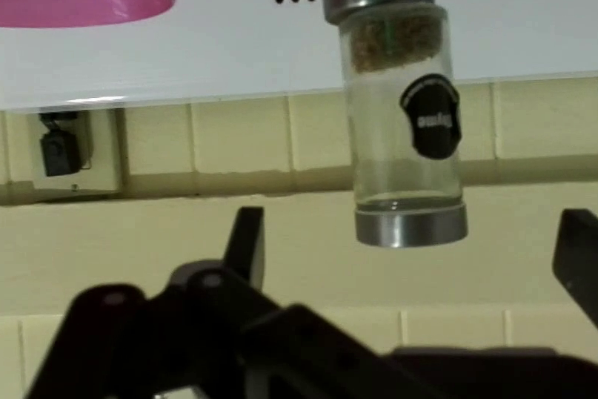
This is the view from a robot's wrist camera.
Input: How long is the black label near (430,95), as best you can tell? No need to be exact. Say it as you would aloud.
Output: three centimetres
